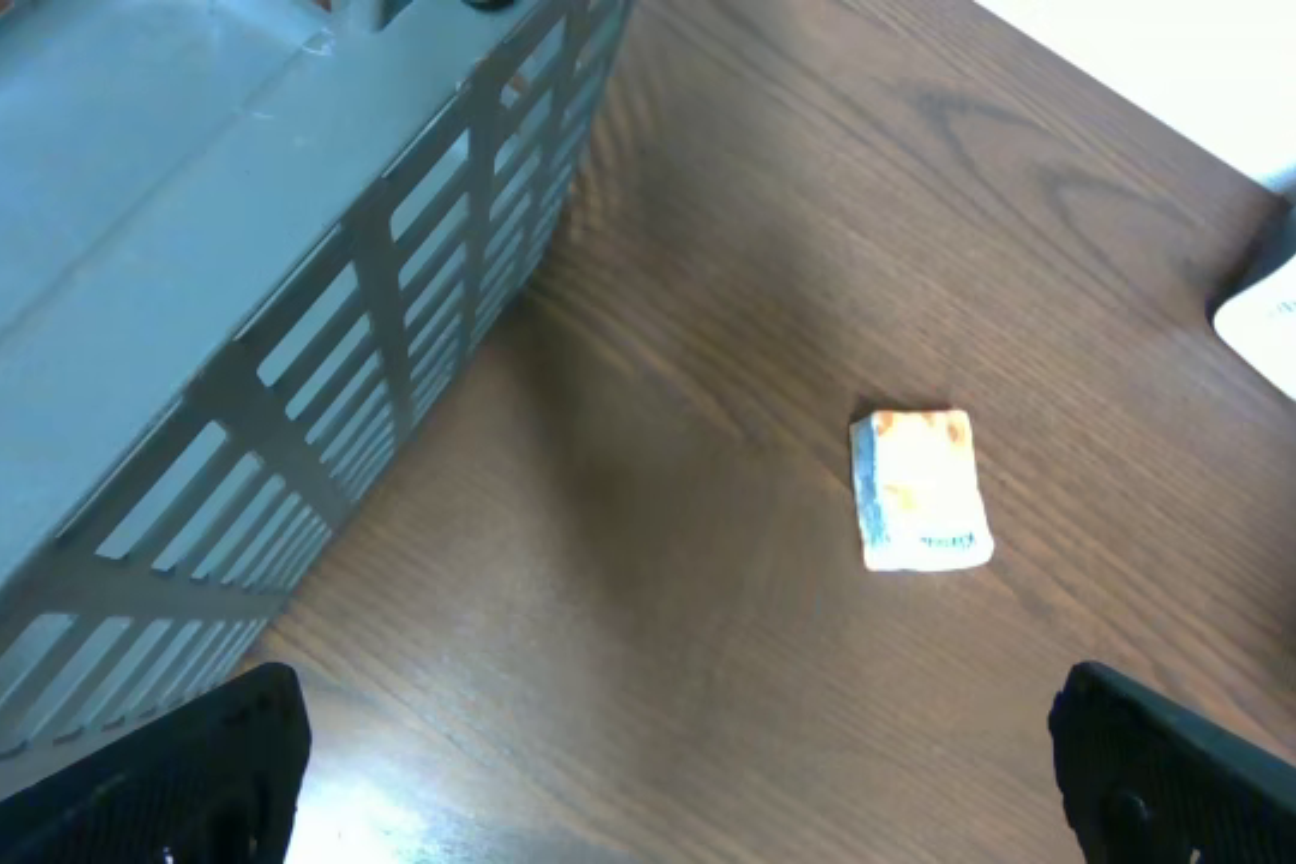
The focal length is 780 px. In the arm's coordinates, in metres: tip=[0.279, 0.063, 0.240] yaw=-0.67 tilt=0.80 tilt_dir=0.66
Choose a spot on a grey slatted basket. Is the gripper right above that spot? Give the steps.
Grey slatted basket: at (109, 548)
Where the gripper would land: (527, 694)
Gap right in the picture ≈ -0.083 m
Gap up in the picture ≈ 0.023 m
Picture right, in the arm's axes = (cos(yaw), sin(yaw)) = (cos(-0.67), sin(-0.67)) = (0.784, -0.621)
Picture up, in the arm's axes = (-sin(yaw), cos(yaw)) = (0.621, 0.784)
Move = gap right × picture right + gap up × picture up = -0.083 × (0.784, -0.621) + 0.023 × (0.621, 0.784) = (-0.051, 0.070) m
Goal = tip + move = (0.279, 0.063) + (-0.051, 0.070) = (0.228, 0.133) m
Distance to move = √((-0.051)² + 0.070²) = 0.087 m
Lined up (within 0.02 m)? 0.087 ≥ 0.02, so no
